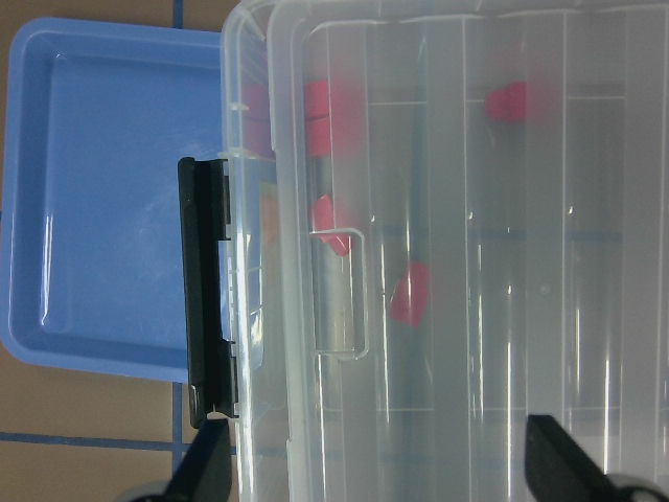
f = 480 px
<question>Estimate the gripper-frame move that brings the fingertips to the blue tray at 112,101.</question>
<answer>The end effector reaches the blue tray at 112,101 with its fingertips after moving 23.4cm left, 17.2cm up and 33.5cm forward.</answer>
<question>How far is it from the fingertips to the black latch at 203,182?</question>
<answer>Measured from the fingertips, the black latch at 203,182 is 20.8cm away.</answer>
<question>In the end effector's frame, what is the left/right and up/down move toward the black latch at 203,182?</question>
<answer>In the tool frame, pointing the fingers straight at the black latch at 203,182 calls for a shift of 9.9cm left and 8.6cm up.</answer>
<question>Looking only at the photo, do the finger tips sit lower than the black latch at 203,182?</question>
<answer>Yes.</answer>
